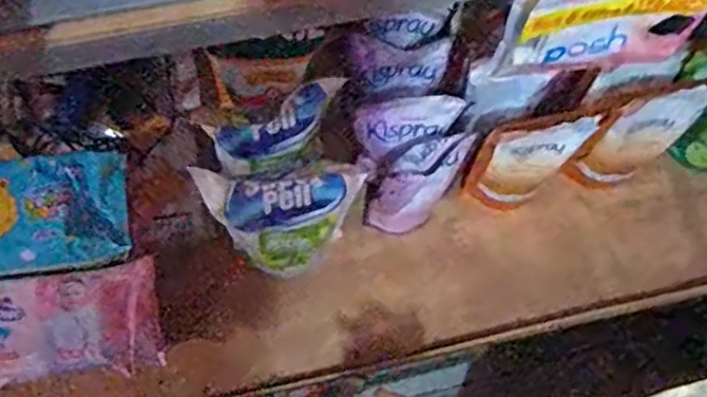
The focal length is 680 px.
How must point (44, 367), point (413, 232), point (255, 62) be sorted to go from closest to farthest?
1. point (44, 367)
2. point (255, 62)
3. point (413, 232)

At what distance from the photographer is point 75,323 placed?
0.64 metres

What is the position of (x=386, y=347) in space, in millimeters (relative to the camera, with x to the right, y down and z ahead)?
(36, 163, 749)

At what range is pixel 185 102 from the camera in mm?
805

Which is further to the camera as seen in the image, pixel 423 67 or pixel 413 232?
pixel 413 232

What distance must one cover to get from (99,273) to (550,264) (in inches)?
19.78

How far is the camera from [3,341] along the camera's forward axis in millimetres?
624

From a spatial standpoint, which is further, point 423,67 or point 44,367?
point 423,67

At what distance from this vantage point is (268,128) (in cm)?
65.5

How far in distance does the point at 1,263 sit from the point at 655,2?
1.909 feet

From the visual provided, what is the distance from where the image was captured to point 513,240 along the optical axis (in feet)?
2.66

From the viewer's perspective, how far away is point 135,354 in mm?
657

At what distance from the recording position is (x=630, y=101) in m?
0.65

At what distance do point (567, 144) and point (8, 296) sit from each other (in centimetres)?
56.1

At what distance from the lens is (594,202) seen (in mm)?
804

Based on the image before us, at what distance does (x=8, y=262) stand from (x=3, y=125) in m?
0.24

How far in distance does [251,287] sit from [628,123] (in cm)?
43.4

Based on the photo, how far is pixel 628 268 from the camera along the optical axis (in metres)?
0.80

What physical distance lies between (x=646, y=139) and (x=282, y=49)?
38.4cm

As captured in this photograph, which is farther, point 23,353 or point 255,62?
point 255,62

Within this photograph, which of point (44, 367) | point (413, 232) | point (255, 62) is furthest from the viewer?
point (413, 232)

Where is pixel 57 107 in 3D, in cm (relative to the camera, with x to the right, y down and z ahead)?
(-35.2, -10.8, 78.9)

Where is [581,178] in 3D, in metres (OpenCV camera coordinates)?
(0.267, -0.023, 0.809)
